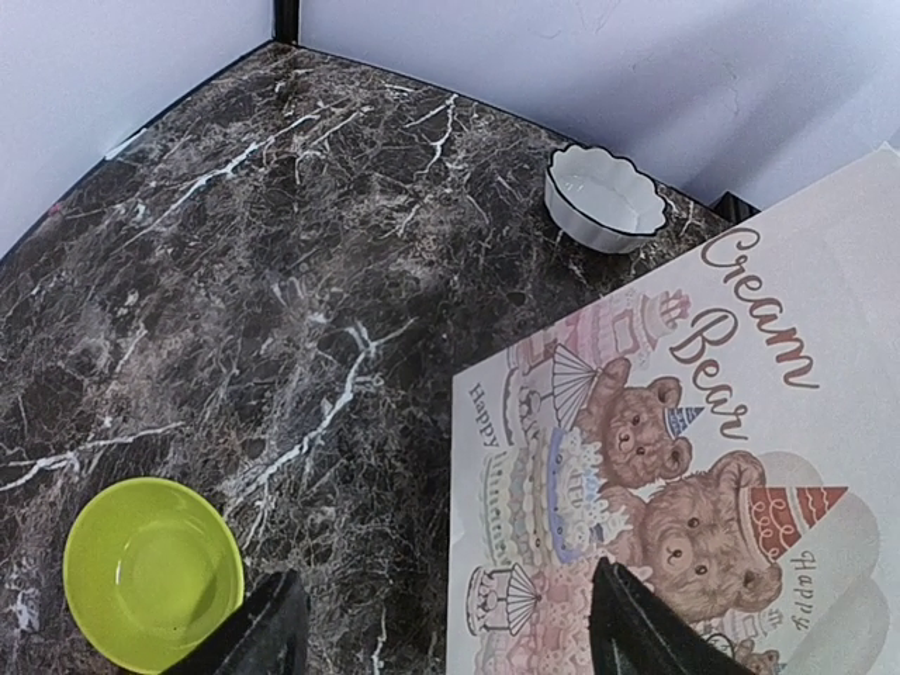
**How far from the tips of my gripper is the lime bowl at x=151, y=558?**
24.9 cm

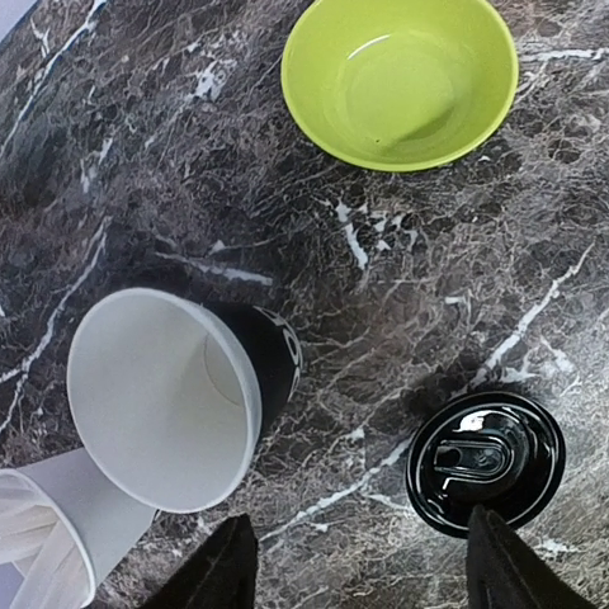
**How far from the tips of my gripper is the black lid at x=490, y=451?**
15.7 cm

